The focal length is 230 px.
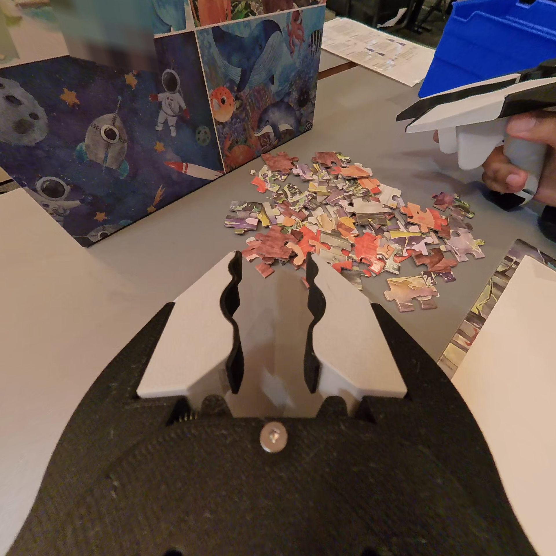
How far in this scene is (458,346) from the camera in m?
0.181

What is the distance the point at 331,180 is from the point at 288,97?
0.337 feet

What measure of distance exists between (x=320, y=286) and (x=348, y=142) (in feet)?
0.937

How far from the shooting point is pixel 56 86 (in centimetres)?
13.5

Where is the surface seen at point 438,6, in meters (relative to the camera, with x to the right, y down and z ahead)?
(1.860, -3.147, 2.701)

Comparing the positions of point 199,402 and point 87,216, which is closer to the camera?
point 199,402

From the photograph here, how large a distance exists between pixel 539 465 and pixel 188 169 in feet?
1.118

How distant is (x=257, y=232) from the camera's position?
219mm

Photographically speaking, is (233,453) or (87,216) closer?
(233,453)

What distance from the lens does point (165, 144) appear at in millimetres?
195

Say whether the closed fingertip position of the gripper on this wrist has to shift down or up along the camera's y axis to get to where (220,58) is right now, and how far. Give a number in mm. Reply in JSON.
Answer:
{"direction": "up", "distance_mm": 164}

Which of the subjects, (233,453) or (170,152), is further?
(170,152)

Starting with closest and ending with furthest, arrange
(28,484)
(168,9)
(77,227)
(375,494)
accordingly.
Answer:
(375,494)
(28,484)
(168,9)
(77,227)

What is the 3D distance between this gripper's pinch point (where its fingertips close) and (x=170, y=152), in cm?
14.1

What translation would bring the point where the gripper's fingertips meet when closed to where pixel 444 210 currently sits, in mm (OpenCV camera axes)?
(183, -59, 103)

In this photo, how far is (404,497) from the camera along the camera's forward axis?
4.2cm

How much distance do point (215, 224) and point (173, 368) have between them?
0.568 feet

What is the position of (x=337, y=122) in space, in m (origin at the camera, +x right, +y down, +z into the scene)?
(0.084, -0.221, 0.331)

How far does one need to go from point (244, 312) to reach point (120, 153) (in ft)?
0.500

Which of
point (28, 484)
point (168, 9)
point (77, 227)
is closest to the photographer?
point (28, 484)

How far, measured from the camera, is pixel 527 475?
0.467ft

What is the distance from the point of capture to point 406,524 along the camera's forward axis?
0.039m

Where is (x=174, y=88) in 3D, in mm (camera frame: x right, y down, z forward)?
(-79, -144, 177)

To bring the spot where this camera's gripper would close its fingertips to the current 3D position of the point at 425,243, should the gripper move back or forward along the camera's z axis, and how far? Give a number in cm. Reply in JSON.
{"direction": "forward", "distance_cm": 7.7}

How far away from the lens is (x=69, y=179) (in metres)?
0.162

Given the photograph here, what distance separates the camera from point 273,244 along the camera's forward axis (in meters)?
0.206

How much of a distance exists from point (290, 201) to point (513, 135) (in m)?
0.194
